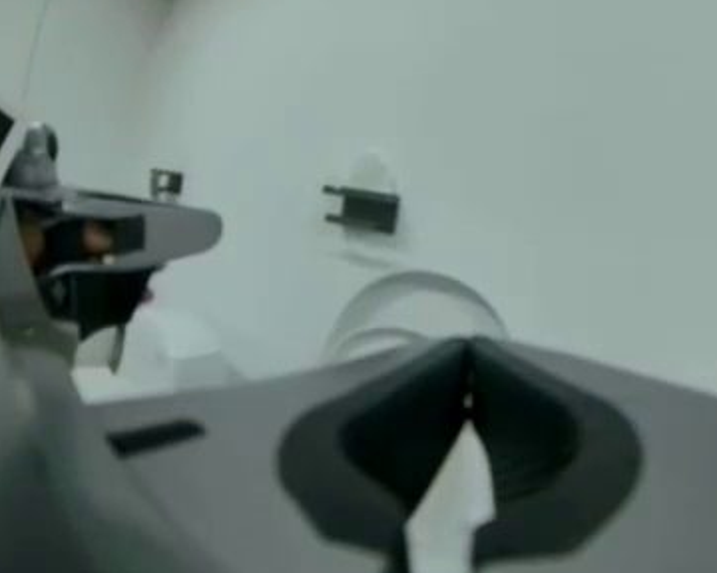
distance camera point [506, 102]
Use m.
0.517

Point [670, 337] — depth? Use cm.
41.2

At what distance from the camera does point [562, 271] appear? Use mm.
519

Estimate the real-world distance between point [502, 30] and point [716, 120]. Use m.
0.557

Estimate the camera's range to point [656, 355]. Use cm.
43.4

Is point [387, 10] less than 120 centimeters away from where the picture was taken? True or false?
true

